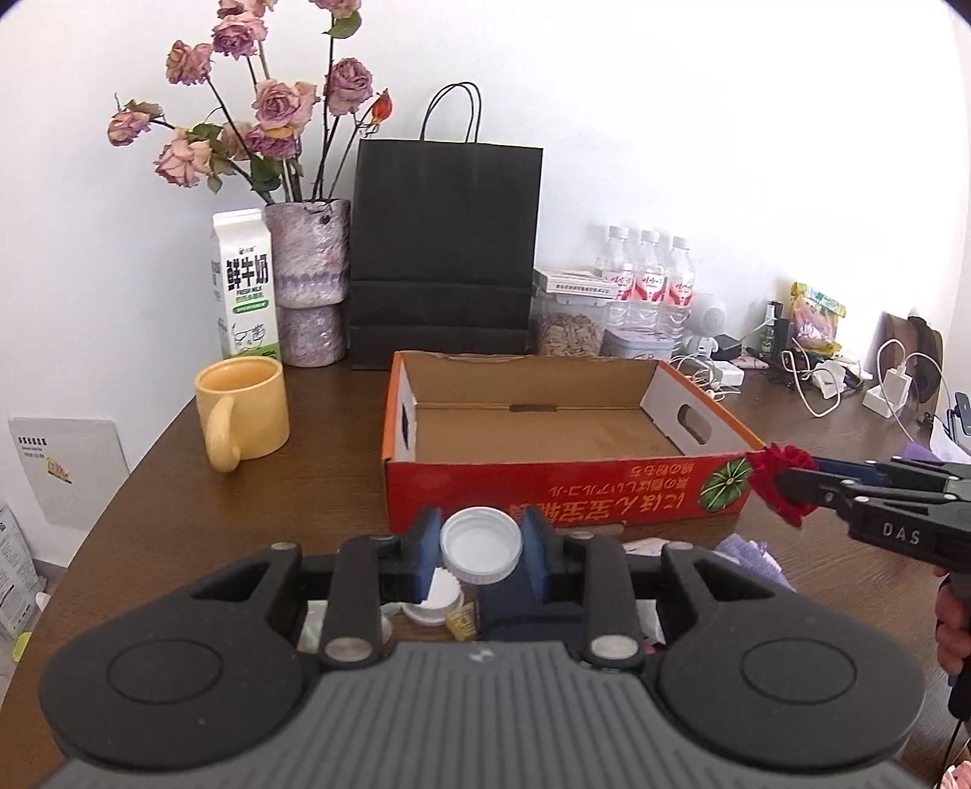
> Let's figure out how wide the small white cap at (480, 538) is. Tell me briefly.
Close to 2.2 cm.
